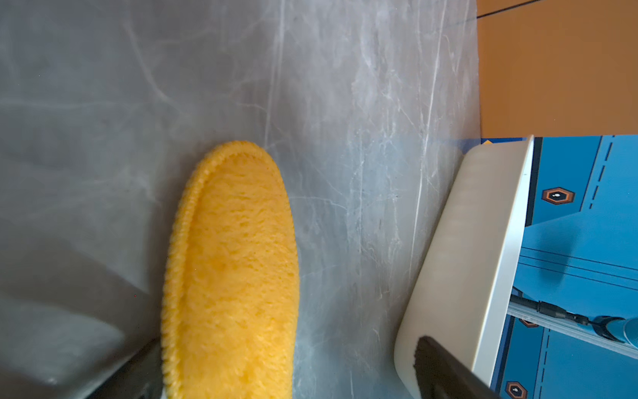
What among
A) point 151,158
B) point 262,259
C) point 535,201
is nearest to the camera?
point 151,158

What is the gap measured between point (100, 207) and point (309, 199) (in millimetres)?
99

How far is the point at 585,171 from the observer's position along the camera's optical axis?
478 millimetres

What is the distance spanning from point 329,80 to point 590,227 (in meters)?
0.66

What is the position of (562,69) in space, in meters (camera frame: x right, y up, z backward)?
(0.329, 0.165, -0.390)

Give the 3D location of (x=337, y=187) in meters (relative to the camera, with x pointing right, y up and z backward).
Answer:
(0.011, 0.007, -0.172)

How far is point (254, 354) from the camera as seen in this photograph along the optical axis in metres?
0.12

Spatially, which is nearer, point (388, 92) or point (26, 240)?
point (26, 240)

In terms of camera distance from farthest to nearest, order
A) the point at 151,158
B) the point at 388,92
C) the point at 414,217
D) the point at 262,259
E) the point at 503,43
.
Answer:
the point at 503,43
the point at 414,217
the point at 388,92
the point at 262,259
the point at 151,158

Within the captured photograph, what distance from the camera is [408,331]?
272 millimetres

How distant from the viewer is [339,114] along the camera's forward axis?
0.17 meters

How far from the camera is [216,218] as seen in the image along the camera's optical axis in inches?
3.88

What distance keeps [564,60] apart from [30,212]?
544mm

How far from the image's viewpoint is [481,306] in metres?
0.25

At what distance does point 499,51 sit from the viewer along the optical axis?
1.335ft

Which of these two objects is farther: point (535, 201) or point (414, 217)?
point (535, 201)

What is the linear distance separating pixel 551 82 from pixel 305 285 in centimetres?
46.6

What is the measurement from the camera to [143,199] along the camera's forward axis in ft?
0.28

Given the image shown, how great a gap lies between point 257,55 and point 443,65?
0.26 meters

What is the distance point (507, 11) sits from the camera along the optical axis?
37.4 centimetres

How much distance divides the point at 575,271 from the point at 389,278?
0.65 m

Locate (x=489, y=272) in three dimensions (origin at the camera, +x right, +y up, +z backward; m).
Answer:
(0.163, -0.066, -0.264)

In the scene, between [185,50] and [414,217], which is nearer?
[185,50]
